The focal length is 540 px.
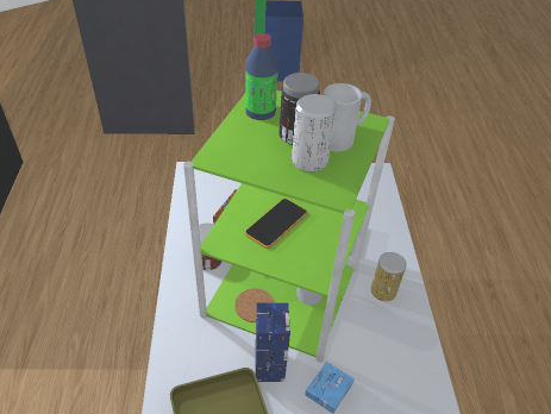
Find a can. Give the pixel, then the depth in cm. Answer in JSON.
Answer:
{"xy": [388, 276], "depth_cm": 127.7}

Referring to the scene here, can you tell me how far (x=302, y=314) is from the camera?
1.30 meters

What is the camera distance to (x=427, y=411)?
45.18 inches

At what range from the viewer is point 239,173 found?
0.95m

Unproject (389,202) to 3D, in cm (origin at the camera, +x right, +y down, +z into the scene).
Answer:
(34.0, -1.2, 160.8)

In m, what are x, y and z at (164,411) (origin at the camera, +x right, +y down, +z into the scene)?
(-0.236, 0.436, 1.118)

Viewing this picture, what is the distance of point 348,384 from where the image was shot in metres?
1.16

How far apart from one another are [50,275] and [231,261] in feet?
4.64

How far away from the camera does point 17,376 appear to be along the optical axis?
189.0 centimetres

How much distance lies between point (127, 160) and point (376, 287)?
182.3 cm

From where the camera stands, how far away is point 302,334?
126.1 centimetres

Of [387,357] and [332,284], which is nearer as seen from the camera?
[332,284]

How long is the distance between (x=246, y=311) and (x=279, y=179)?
0.47 metres

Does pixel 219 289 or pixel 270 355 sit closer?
pixel 270 355

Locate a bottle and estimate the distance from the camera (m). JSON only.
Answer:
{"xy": [261, 80], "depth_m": 1.001}

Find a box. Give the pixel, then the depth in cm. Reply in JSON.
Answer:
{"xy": [271, 342], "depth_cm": 106.0}

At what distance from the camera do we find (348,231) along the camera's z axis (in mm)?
909

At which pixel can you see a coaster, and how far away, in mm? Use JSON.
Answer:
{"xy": [250, 301], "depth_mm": 1318}

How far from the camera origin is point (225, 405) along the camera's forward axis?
1131mm

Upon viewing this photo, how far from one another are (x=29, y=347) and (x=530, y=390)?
1.86 metres

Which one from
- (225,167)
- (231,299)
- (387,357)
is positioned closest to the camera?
(225,167)
